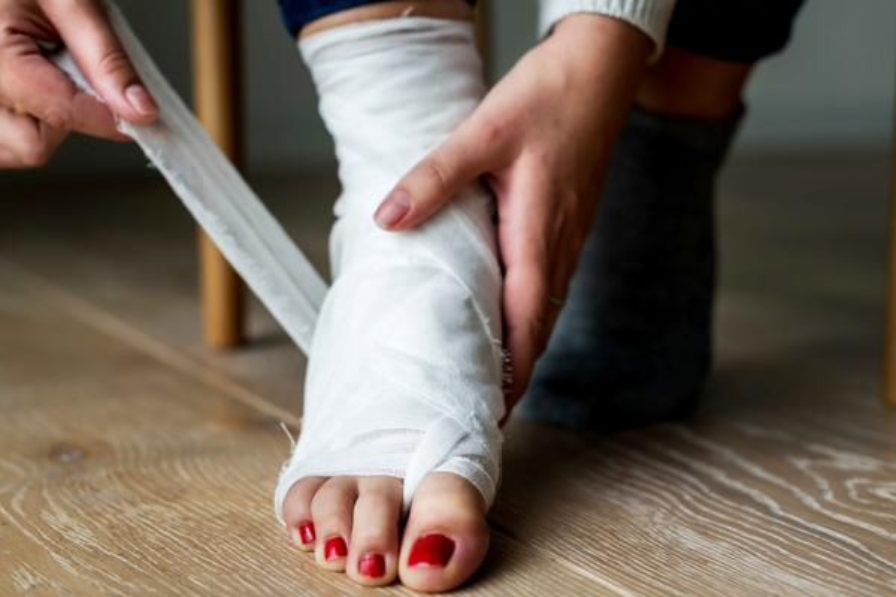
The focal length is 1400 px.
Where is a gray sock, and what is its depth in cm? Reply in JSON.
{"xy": [641, 284], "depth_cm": 74.5}
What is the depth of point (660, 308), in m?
0.745
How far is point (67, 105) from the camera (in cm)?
60.1
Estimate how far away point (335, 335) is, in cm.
60.5
